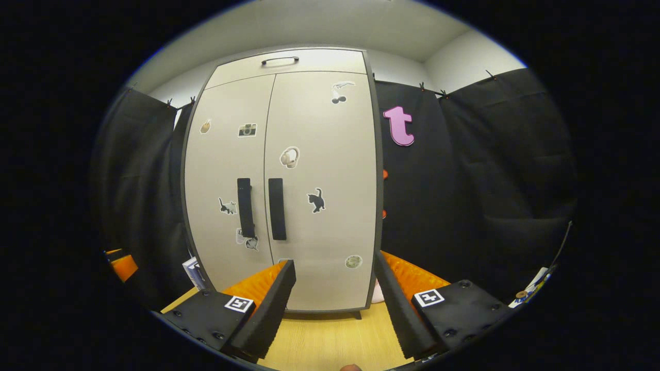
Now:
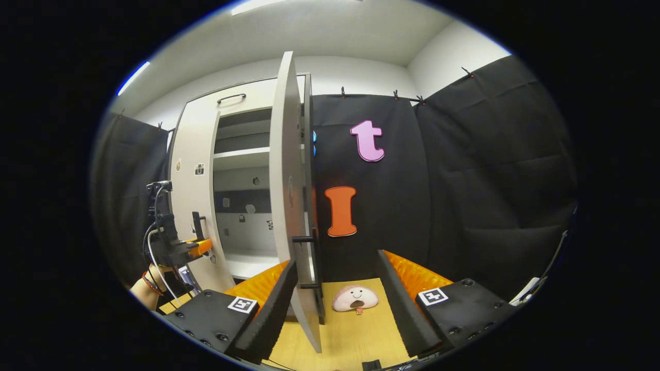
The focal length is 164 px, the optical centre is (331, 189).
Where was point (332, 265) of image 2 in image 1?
hidden
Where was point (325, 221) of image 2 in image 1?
hidden
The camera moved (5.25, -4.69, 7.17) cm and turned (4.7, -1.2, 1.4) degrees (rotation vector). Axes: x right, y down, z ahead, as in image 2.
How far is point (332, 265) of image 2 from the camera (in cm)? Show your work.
Match in image 1: hidden, so can't triangulate
Depth ≈ 70.5 cm
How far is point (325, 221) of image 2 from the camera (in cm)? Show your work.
Match in image 1: hidden, so can't triangulate
Depth ≈ 71.1 cm
